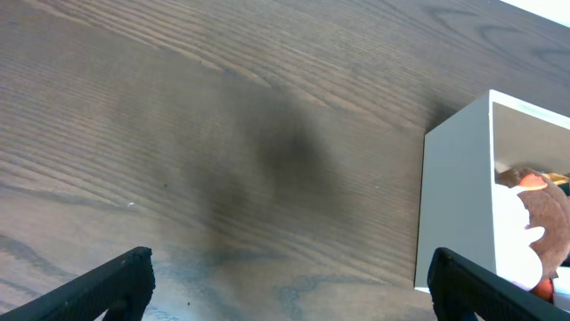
Moving straight along its axis, the tool tip reaches the level of the brown plush after 5.6 in.
To be in line with the brown plush, the fingertips should slide 9.1 in to the right.
